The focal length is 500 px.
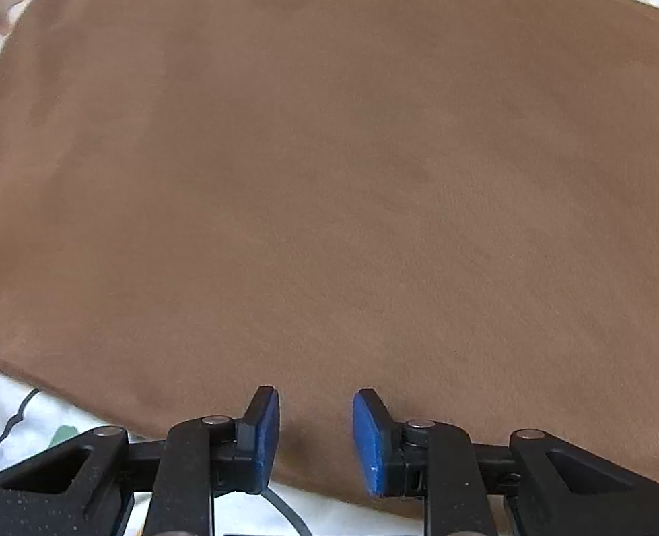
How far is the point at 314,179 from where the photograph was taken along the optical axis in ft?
0.804

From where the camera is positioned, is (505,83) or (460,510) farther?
(505,83)

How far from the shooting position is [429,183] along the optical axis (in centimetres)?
23.2

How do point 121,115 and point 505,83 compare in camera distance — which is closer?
point 505,83

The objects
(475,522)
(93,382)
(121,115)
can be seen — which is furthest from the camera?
(121,115)

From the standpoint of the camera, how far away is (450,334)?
198mm

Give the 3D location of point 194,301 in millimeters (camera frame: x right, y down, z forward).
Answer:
(-62, 15, 224)

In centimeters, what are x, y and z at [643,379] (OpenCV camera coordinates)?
(12.8, 4.4, 17.0)

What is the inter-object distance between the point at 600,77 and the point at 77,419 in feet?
1.080

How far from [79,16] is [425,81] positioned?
29.6 cm

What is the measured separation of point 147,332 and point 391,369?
11.2 centimetres

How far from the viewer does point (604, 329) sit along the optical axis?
0.182 metres

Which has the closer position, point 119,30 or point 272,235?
point 272,235

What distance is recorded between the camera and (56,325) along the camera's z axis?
22.9cm

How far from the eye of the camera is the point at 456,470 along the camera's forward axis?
77 mm

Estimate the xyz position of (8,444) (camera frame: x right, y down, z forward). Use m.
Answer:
(-0.163, 0.088, 0.203)

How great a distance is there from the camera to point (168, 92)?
0.294 m

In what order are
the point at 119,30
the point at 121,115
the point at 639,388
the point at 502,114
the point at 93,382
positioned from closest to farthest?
1. the point at 639,388
2. the point at 93,382
3. the point at 502,114
4. the point at 121,115
5. the point at 119,30

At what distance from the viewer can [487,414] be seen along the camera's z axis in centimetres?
17.8

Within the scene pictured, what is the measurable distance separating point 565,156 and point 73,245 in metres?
0.264

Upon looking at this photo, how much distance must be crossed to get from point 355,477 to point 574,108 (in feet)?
0.699

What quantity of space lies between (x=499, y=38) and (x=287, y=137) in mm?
143

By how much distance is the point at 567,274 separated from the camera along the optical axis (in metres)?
0.196
